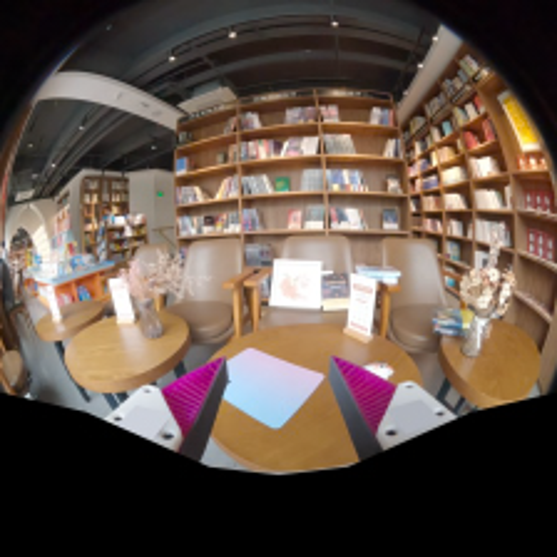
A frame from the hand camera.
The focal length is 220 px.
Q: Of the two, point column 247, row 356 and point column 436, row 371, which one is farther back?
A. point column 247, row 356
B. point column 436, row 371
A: B
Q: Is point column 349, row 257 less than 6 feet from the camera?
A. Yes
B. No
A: A
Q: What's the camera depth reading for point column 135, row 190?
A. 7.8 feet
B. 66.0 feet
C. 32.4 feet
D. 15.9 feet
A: D
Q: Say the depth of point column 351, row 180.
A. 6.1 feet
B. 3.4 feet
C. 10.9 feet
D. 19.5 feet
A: A
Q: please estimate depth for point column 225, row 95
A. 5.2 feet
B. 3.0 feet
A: A
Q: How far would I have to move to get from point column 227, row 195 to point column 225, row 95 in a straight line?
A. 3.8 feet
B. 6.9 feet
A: A
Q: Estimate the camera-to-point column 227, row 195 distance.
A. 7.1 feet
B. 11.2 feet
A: A
